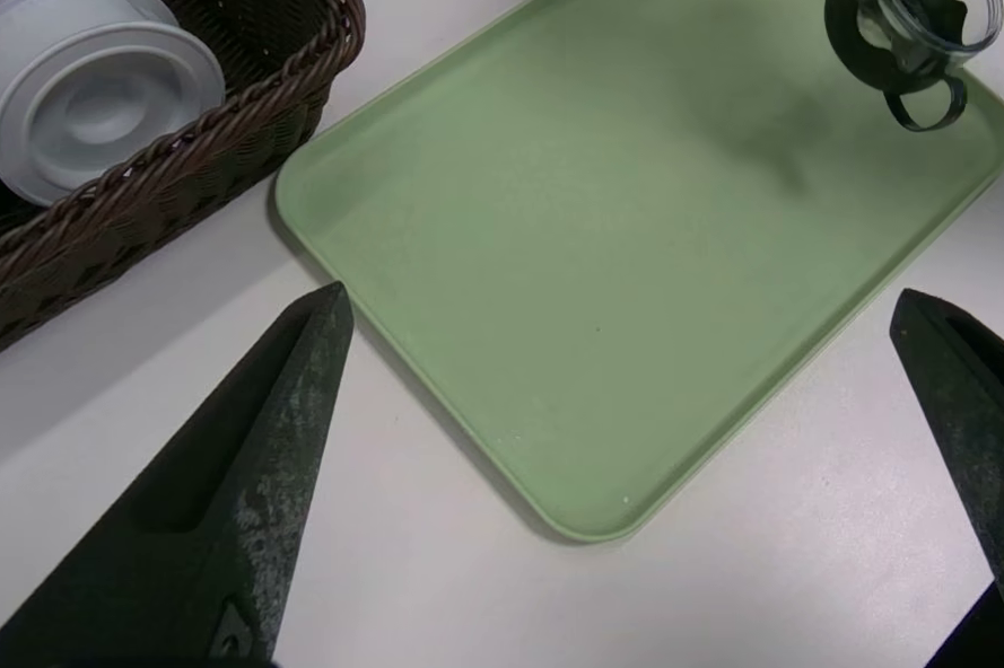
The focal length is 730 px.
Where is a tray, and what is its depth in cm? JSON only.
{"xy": [576, 261], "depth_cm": 39.9}
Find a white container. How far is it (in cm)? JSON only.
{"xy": [80, 105], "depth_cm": 30.9}
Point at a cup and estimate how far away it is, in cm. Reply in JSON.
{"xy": [910, 19], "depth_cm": 32.3}
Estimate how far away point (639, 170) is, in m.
0.42
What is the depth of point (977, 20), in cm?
33.7
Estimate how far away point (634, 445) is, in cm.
36.8
